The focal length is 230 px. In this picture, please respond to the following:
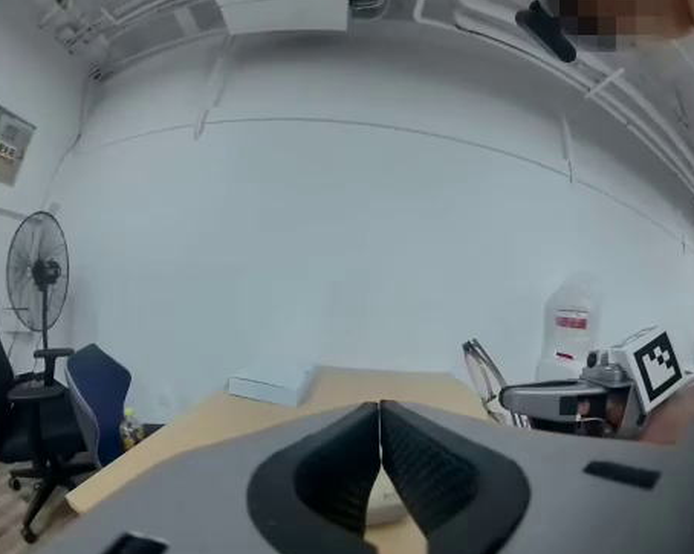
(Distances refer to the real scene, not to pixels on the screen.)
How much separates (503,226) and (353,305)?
3.169ft

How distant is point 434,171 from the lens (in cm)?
116.9

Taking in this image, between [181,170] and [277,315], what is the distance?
1.100m

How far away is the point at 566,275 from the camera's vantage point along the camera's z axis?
1096 millimetres

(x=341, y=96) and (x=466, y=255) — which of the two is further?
(x=341, y=96)

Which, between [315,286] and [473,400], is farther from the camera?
[315,286]

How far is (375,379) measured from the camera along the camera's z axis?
97.4 cm

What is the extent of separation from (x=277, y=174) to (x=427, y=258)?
924 mm

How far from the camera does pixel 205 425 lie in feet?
1.650

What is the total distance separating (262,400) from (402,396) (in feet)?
1.669

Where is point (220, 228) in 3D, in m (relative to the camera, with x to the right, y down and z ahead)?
(-0.689, -0.266, 1.184)

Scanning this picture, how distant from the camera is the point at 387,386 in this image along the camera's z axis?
89.2cm

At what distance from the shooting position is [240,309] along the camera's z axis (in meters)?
1.147

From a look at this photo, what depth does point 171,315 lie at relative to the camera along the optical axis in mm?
1158

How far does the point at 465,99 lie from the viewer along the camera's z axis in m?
1.207

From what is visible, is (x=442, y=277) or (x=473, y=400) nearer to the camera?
(x=473, y=400)

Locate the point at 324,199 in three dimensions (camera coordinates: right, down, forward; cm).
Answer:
(-11.9, -40.7, 117.5)

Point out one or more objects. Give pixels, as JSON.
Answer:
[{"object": "glasses", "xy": [485, 371]}]
